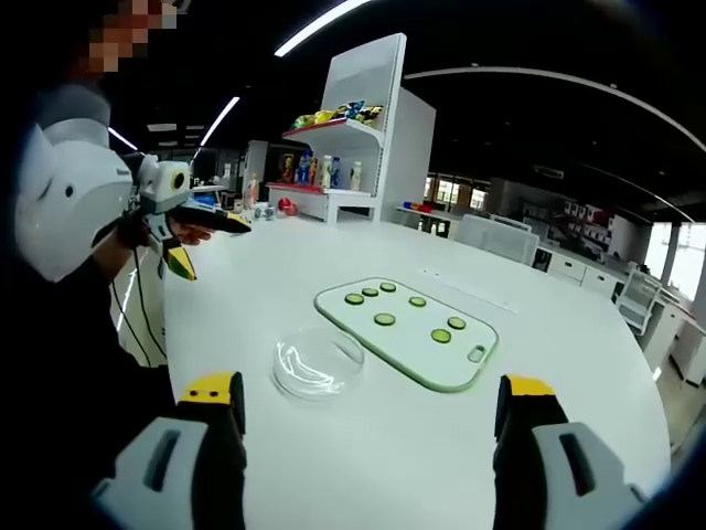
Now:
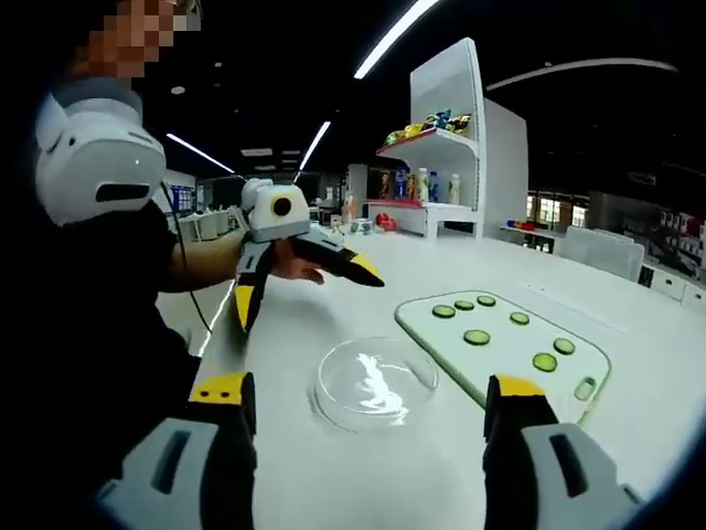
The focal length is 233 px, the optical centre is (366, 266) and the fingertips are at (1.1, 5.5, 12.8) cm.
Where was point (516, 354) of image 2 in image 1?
[417, 331]
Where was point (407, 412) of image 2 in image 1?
[344, 384]
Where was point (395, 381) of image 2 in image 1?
[330, 360]
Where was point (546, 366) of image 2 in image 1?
[442, 338]
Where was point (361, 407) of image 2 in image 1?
[311, 383]
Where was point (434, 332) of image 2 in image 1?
[349, 317]
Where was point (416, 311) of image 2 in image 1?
[331, 300]
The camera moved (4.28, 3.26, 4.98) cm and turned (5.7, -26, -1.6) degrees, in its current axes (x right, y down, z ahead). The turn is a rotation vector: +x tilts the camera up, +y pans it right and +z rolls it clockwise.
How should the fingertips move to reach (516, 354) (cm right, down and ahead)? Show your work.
Same point in image 1: (417, 331)
Lens distortion: too large to triangulate
Estimated depth ~ 20.3 cm
Right of the camera ~ 16.5 cm
Down from the camera ~ 9.7 cm
Offset = (right, down, depth) - fingertips = (16.5, 9.7, 20.3) - (1.1, 5.5, 12.8) = (15.4, 4.2, 7.5) cm
Is that point where the fingertips would close? no
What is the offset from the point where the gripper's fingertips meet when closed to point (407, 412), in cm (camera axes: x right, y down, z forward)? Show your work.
Same point in image 1: (344, 384)
Lens distortion: too large to triangulate
Estimated depth ~ 15.5 cm
Right of the camera ~ 3.3 cm
Down from the camera ~ 11.5 cm
Offset = (right, down, depth) - fingertips = (3.3, 11.5, 15.5) - (1.1, 5.5, 12.8) = (2.2, 6.0, 2.7) cm
Is that point where the fingertips would close? no
